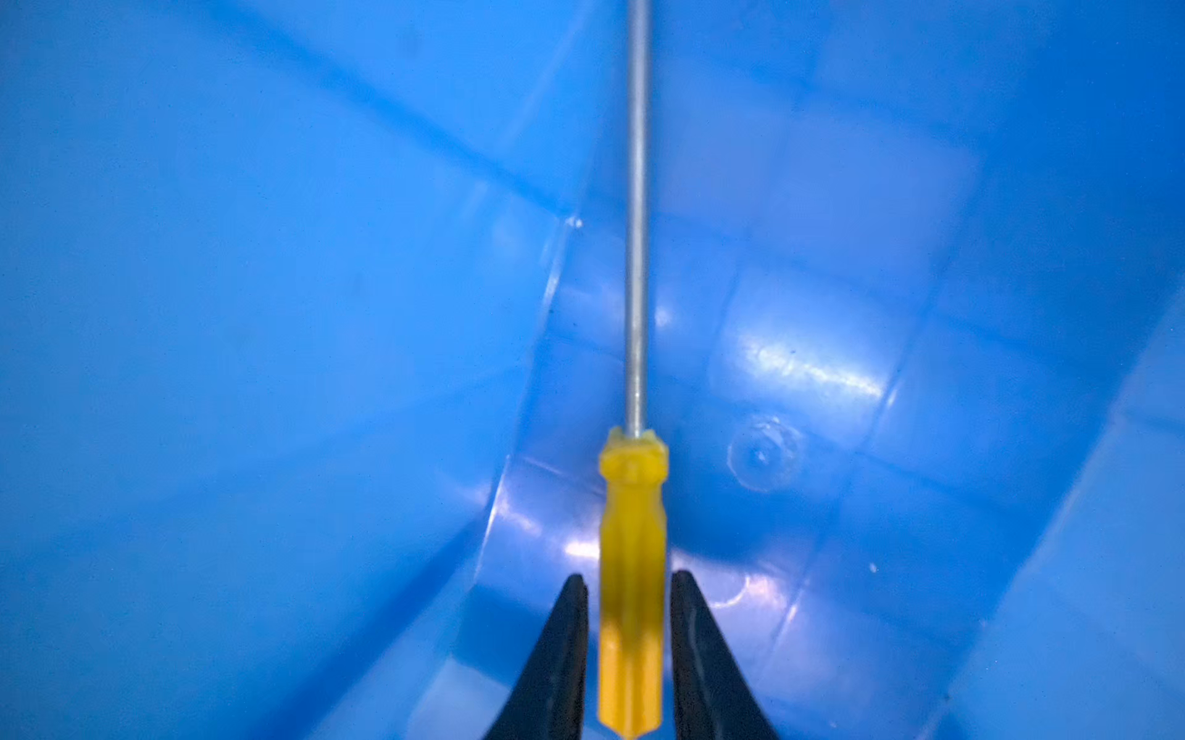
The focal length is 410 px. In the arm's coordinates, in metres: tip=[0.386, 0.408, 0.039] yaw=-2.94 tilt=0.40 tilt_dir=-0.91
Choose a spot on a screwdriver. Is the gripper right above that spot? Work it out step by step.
Screwdriver: pixel (639, 695)
Going straight down, the gripper lands at: (608, 594)
Gap right in the image ~ 0.008 m
Gap up in the image ~ -0.019 m
Image right, in the arm's axes = (cos(yaw), sin(yaw)) = (cos(-2.94), sin(-2.94)) = (-0.980, -0.200)
Image up, in the arm's axes = (-sin(yaw), cos(yaw)) = (0.200, -0.980)
Move = gap right * image right + gap up * image up = 0.008 * (-0.980, -0.200) + (-0.019) * (0.200, -0.980) = (-0.012, 0.017) m
Target = tip + move = (0.386, 0.408) + (-0.012, 0.017) = (0.374, 0.425) m
Distance to move = sqrt((-0.012)**2 + 0.017**2) = 0.021 m
Lined up (within 0.02 m)? 0.021 >= 0.02, so no
